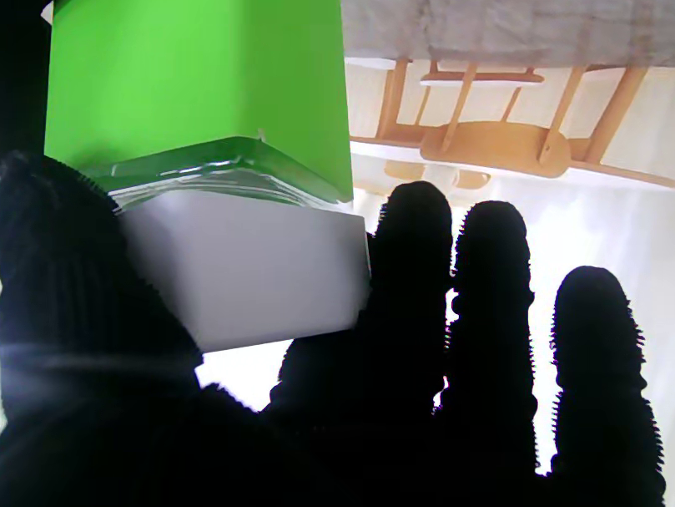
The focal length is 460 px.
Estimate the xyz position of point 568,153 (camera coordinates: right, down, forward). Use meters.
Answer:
(0.226, -0.098, 0.426)

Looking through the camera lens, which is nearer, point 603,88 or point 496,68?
point 603,88

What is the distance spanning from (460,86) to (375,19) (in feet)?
0.431

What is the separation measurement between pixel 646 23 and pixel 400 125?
288mm

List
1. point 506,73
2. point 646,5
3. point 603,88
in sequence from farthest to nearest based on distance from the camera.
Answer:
point 506,73 > point 603,88 > point 646,5

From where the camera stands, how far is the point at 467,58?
507mm

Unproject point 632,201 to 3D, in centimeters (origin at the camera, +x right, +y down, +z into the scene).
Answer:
(26.1, -4.6, 38.0)

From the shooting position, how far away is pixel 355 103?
2.039 feet

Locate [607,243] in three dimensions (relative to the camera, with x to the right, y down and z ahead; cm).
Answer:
(23.9, -0.9, 38.2)

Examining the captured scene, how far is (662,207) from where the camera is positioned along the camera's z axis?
365 millimetres

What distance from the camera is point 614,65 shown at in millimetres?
421

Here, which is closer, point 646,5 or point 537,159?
point 646,5

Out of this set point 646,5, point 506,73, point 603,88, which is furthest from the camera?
point 506,73

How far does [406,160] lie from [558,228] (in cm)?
20.4

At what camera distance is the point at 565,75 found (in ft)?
1.491

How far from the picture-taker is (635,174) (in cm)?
38.5

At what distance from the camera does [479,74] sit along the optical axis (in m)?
0.519

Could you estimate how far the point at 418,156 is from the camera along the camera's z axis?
537mm

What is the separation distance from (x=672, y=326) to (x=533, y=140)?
0.218 meters

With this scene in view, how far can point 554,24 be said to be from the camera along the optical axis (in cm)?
37.9

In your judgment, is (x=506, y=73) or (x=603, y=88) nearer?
(x=603, y=88)

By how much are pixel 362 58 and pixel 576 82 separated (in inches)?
10.98

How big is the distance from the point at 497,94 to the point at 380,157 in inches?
6.19
